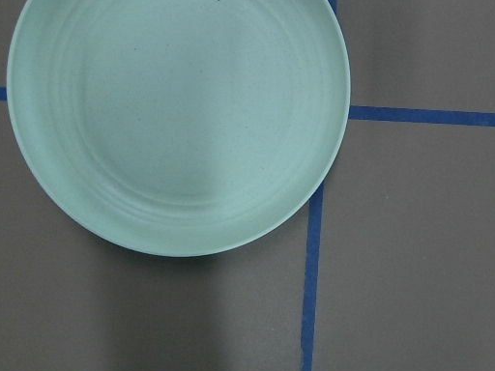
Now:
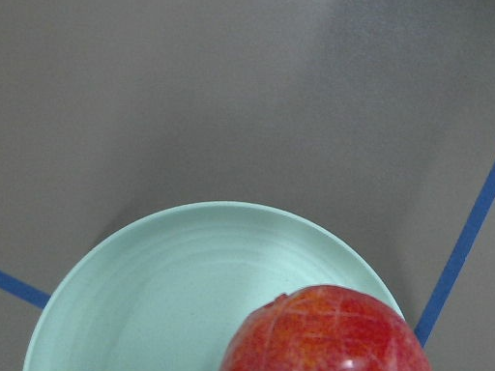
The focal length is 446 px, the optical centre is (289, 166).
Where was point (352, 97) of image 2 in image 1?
out of view
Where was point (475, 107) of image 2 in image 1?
out of view
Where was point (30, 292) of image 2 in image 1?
out of view
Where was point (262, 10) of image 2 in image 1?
out of view
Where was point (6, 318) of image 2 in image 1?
out of view
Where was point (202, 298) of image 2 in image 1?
[119, 27]
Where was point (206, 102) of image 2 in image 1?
out of view
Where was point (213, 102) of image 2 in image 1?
out of view
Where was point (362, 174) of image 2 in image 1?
out of view
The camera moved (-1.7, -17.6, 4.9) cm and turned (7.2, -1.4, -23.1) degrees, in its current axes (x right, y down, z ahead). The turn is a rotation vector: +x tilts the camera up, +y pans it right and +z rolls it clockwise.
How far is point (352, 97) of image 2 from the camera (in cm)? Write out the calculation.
Same point in image 1: out of view, so can't triangulate
Depth ≈ 29.0 cm
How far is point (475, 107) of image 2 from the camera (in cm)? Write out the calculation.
Same point in image 1: out of view, so can't triangulate
Depth ≈ 29.1 cm
